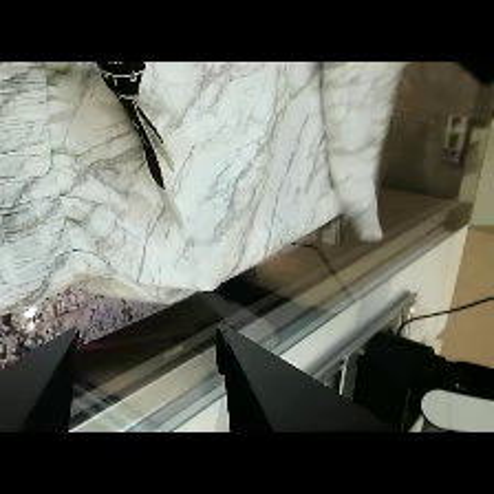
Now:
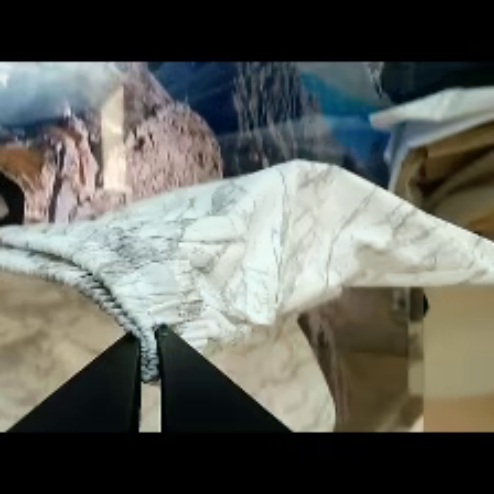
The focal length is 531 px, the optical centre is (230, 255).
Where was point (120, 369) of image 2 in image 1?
on the gripper
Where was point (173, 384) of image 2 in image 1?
on the gripper
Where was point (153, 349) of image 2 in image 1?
moved
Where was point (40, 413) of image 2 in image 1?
on the gripper
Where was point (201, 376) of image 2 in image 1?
on the gripper
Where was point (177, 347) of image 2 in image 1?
on the gripper
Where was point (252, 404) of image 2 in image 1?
on the gripper
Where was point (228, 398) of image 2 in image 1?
on the gripper
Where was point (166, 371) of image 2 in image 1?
on the gripper
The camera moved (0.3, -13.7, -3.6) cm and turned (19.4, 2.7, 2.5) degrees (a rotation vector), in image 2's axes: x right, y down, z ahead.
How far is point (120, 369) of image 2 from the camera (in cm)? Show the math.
In image 1: it moves with the camera, so can't triangulate
Estimated depth ~ 12.7 cm
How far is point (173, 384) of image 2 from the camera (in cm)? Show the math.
In image 1: it moves with the camera, so can't triangulate
Estimated depth ~ 11.9 cm
